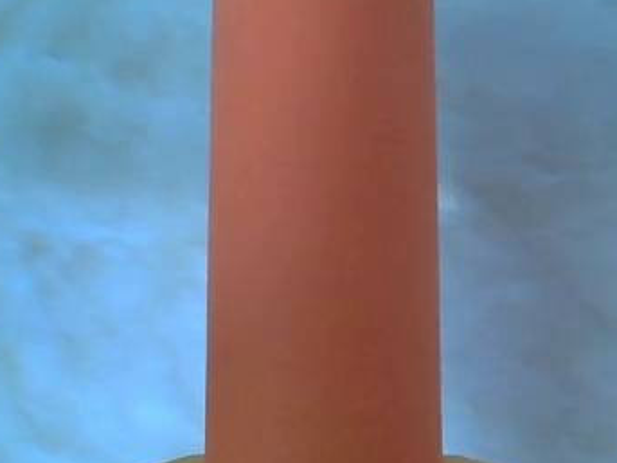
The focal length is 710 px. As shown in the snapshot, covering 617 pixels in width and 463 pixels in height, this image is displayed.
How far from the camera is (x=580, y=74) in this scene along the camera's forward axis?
177 millimetres

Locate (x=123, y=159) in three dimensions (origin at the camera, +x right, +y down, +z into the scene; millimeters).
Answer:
(-68, -26, 261)

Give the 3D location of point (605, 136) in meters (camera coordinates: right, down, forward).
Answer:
(0.074, -0.024, 0.175)

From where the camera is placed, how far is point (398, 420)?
7.4cm

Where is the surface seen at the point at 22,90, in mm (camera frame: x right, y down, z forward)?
(-116, -57, 288)

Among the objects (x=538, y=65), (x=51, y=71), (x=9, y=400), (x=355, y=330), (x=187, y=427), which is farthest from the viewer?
(x=9, y=400)

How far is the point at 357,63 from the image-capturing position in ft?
0.25

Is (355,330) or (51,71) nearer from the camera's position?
(355,330)

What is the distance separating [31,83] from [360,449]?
0.26m

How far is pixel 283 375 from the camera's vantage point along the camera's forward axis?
7.4cm

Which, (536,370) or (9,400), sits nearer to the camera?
(536,370)

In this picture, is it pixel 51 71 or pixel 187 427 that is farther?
pixel 51 71

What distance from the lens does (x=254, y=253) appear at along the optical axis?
77 millimetres

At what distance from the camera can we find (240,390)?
0.250 feet

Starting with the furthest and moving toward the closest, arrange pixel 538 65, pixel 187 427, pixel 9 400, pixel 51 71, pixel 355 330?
pixel 9 400 > pixel 51 71 > pixel 187 427 > pixel 538 65 > pixel 355 330

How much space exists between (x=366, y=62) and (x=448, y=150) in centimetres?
12.4

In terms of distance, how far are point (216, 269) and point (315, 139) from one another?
19mm

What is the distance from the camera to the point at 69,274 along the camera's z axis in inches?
10.99

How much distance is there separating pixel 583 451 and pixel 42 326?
210mm

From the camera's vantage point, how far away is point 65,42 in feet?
0.90

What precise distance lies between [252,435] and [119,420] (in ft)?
0.70

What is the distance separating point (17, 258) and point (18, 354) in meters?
0.04

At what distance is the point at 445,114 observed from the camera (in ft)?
0.64
